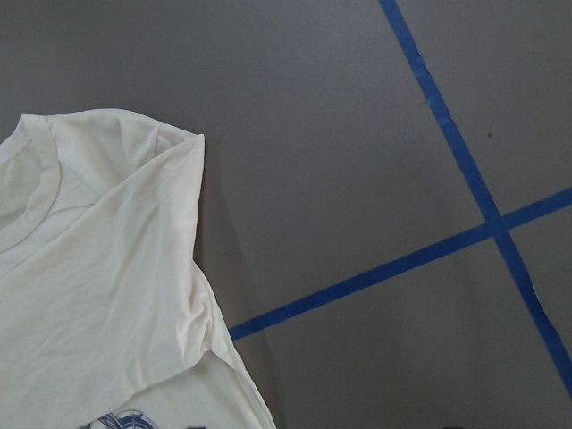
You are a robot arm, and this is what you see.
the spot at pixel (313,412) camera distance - 11.3 inches.
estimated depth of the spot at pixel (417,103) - 11.2 inches.
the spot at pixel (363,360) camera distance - 11.1 inches.
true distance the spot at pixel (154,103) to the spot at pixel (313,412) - 10.3 inches.
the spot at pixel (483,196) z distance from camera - 10.7 inches.
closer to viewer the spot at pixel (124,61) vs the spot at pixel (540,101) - The spot at pixel (540,101).
